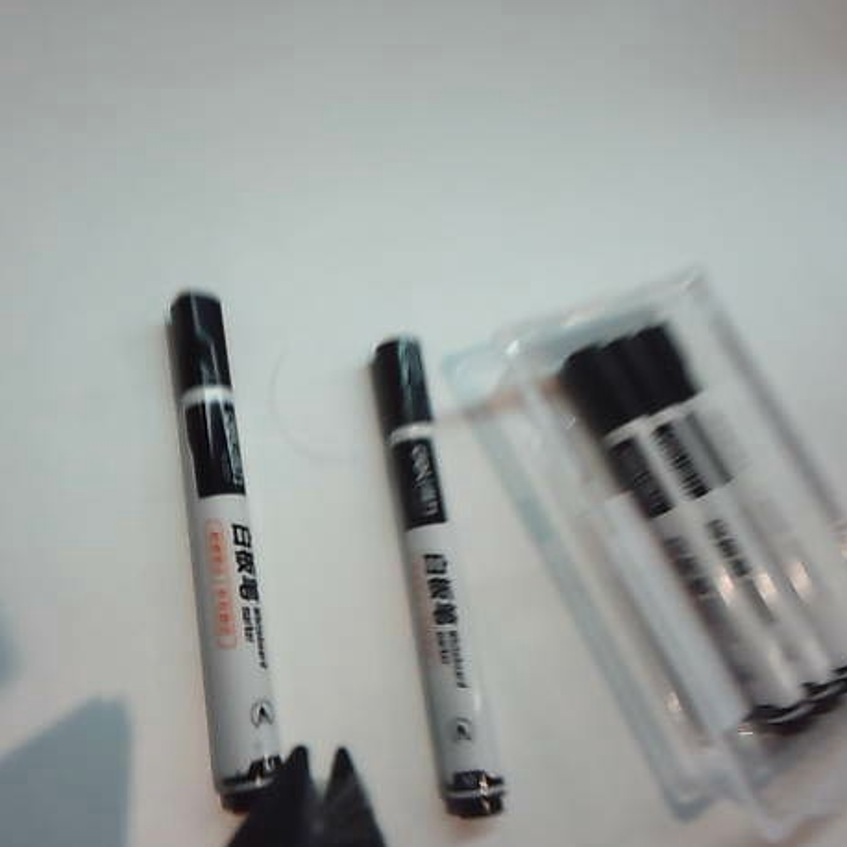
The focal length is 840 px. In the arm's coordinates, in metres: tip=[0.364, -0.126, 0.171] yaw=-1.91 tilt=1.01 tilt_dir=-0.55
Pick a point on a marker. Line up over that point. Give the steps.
Marker: pixel (470, 785)
Spot straight below the gripper: (184, 827)
Error right in the image ≈ 0.071 m
Error up in the image ≈ 0.011 m
Image right, in the arm's axes = (cos(yaw), sin(yaw)) = (cos(-1.91), sin(-1.91)) = (-0.333, -0.943)
Image up, in the arm's axes = (-sin(yaw), cos(yaw)) = (0.943, -0.333)
Move = error right * image right + error up * image up = 0.071 * (-0.333, -0.943) + 0.011 * (0.943, -0.333) = (-0.013, -0.071) m
New position = tip + move = (0.364, -0.126) + (-0.013, -0.071) = (0.351, -0.197) m
Length of the move = sqrt((-0.013)^2 + (-0.071)^2) = 0.072 m
Lined up before the move (within 0.02 m)? 0.072 >= 0.02, so no
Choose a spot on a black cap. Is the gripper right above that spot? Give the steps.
Black cap: pixel (402, 389)
Spot straight below the gripper: (184, 827)
Error right in the image ≈ 0.049 m
Error up in the image ≈ 0.126 m
Image right, in the arm's axes = (cos(yaw), sin(yaw)) = (cos(-1.91), sin(-1.91)) = (-0.333, -0.943)
Image up, in the arm's axes = (-sin(yaw), cos(yaw)) = (0.943, -0.333)
Move = error right * image right + error up * image up = 0.049 * (-0.333, -0.943) + 0.126 * (0.943, -0.333) = (0.103, -0.088) m
New position = tip + move = (0.364, -0.126) + (0.103, -0.088) = (0.467, -0.214) m
Length of the move = sqrt(0.103^2 + (-0.088)^2) = 0.135 m
Lined up (within 0.02 m)? 0.135 >= 0.02, so no
